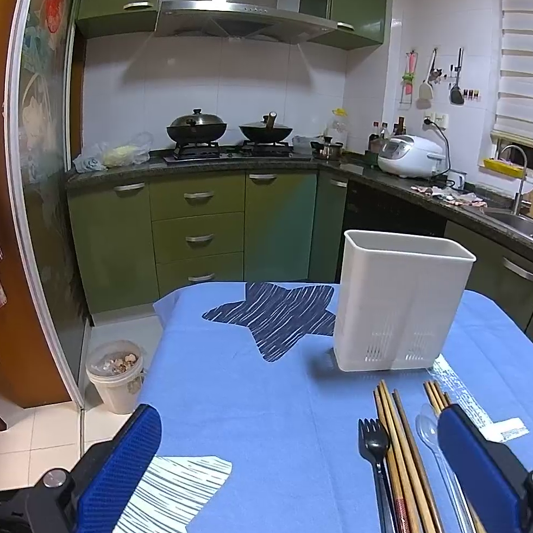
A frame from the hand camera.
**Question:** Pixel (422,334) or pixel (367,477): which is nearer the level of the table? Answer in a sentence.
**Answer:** Of pixel (422,334) and pixel (367,477), pixel (367,477) is lower.

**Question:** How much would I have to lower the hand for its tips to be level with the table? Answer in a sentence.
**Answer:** The fingertips are 6.6 inches off the table.

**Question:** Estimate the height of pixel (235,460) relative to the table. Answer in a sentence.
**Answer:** Pixel (235,460) is 0.0 inches above the table.

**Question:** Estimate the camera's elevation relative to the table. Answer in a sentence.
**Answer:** The lens's height over the table is 10.5 inches.

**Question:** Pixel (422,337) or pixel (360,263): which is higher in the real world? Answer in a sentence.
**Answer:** Of pixel (422,337) and pixel (360,263), pixel (360,263) is higher.

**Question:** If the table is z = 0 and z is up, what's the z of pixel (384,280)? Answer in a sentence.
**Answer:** Measured up from the table, pixel (384,280) is at 5.0 inches.

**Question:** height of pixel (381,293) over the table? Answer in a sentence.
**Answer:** Measured up from the table, pixel (381,293) is at 4.4 inches.

